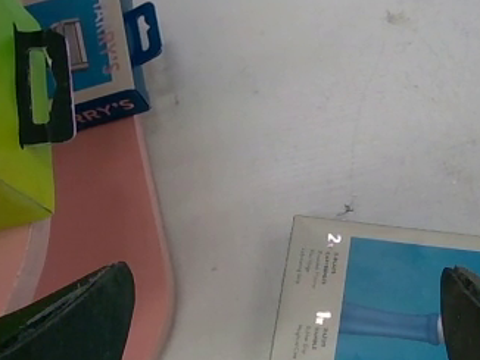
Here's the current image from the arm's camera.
Measured at the fingertips, my distance to the blue cardboard razor pack at [112, 34] is 343 millimetres.
